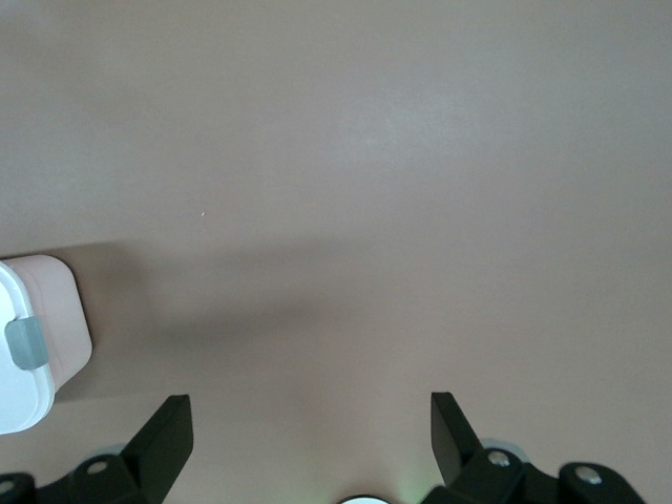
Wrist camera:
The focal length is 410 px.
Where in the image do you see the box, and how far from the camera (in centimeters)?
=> <51, 303>, 55.8 cm
